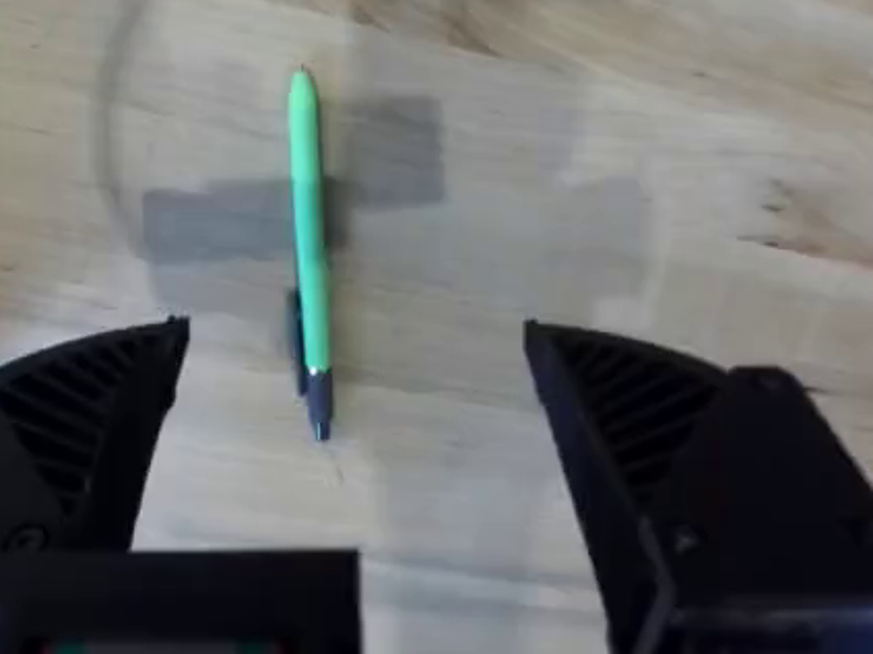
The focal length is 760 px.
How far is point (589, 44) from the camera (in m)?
0.271
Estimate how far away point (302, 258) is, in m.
0.282
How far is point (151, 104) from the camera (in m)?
0.266
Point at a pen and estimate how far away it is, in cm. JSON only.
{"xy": [310, 244], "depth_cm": 27.9}
